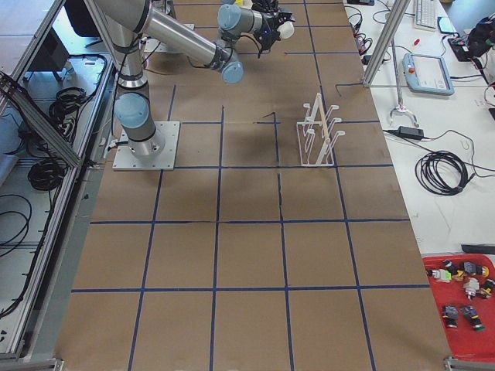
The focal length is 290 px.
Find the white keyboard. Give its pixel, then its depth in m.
(425, 17), 1.765 m
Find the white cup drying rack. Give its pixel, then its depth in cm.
(317, 142), 123.6 cm
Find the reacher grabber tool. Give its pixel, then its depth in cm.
(401, 109), 141.7 cm
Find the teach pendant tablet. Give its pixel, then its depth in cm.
(429, 74), 152.4 cm
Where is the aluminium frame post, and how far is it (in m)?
(396, 17), 1.103 m
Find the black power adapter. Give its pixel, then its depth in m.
(414, 133), 1.339 m
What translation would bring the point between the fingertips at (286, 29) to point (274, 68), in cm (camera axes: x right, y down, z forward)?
-1.3, 2.1, 34.2
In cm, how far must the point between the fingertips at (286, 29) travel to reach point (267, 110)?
34.3
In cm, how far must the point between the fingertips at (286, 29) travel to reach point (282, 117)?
35.8
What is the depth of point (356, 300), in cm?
92.6
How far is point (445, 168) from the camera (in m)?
1.257
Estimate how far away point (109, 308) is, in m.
0.920
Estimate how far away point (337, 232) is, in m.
1.041
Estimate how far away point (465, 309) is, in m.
0.947
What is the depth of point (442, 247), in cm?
108.7
